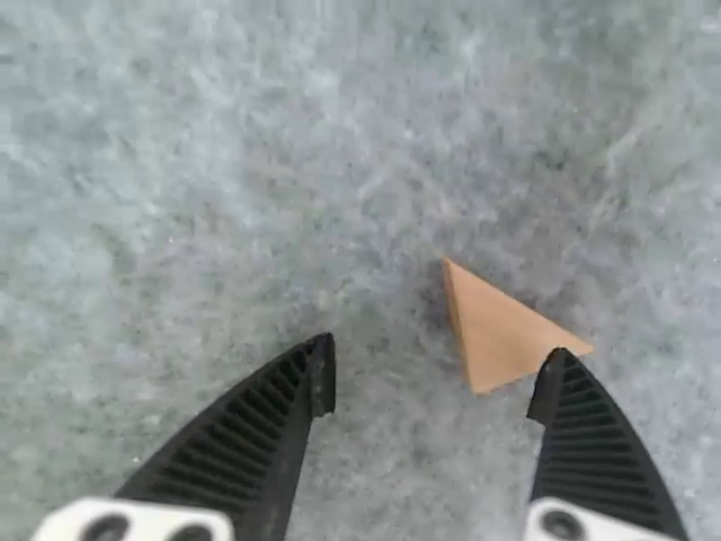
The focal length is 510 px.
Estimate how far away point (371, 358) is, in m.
0.128
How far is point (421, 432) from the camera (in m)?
0.137
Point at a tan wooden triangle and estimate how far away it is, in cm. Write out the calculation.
Pixel: (496, 329)
Edge pixels: (469, 383), (518, 302)
Size in the image = √((518 − 469)² + (383 − 302)²) = 95 px
Physical size ≈ 2.4 cm
Depth = focal length × physical size / size in the image = 510 × 2.4 / 95 = 12.9 cm
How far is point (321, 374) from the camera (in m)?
0.112
